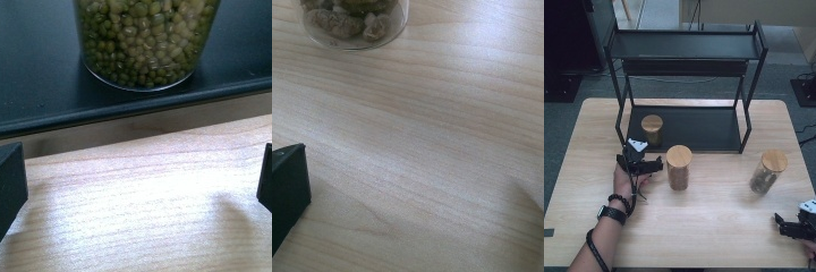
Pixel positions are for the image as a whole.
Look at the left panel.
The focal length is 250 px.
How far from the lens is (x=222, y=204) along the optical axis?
106 millimetres

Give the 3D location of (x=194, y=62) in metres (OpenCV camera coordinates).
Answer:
(0.028, -0.035, 0.121)

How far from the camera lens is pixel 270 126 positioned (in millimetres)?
129

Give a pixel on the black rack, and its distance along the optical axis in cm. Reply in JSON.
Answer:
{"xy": [20, 84], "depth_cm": 11.8}

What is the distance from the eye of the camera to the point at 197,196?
10.7 cm

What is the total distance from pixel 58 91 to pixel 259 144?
0.330 ft

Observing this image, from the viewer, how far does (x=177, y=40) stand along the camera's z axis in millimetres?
101

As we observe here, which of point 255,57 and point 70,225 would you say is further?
point 255,57

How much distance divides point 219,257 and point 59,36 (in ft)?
0.441

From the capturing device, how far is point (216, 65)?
5.27 inches

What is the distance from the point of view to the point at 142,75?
0.112 metres

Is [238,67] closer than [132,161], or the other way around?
[132,161]

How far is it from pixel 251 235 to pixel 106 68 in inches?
3.67

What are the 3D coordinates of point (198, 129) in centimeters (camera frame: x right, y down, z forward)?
(3.1, -0.3, 12.5)

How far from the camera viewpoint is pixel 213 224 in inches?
4.00

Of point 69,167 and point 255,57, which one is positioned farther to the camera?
point 255,57

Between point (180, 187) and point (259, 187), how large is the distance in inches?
1.20

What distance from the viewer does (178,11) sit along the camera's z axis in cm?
9.0
